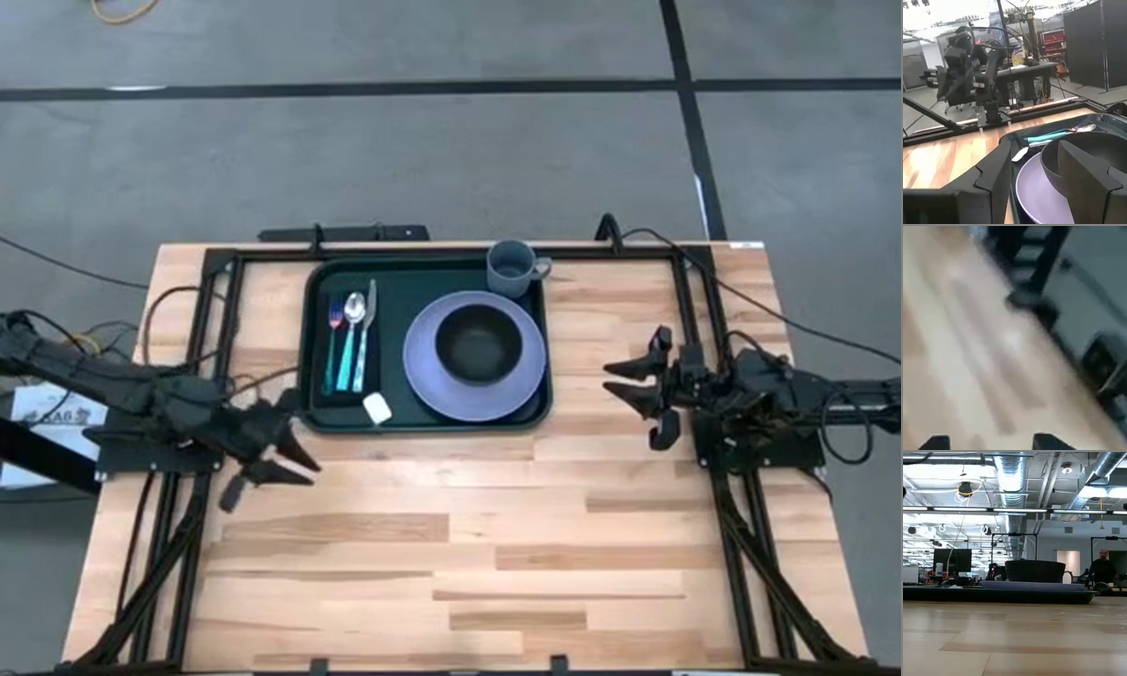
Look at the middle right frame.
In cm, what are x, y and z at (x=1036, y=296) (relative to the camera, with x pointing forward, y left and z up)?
(59.8, -2.4, 5.0)

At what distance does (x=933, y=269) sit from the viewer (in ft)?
1.91

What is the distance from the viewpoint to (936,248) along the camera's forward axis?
0.63 meters

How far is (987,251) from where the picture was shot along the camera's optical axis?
0.68m

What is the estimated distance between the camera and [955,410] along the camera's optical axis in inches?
15.50

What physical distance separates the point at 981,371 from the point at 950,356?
33mm

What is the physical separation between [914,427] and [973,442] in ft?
0.16

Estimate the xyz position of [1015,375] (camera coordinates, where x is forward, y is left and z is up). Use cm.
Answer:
(46.3, 0.1, -3.7)

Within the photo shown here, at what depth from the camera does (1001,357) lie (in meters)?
0.48

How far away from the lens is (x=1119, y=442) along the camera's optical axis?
0.44 m

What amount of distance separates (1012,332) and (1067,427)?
0.14 metres

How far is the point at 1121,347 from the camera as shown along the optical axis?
466mm

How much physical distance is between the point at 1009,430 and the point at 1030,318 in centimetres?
19.4

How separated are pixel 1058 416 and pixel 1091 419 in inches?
1.34

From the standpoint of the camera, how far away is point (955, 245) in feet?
2.16

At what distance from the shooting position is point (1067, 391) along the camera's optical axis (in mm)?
471

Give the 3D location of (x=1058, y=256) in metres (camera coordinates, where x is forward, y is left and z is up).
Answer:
(0.934, -0.078, 0.153)
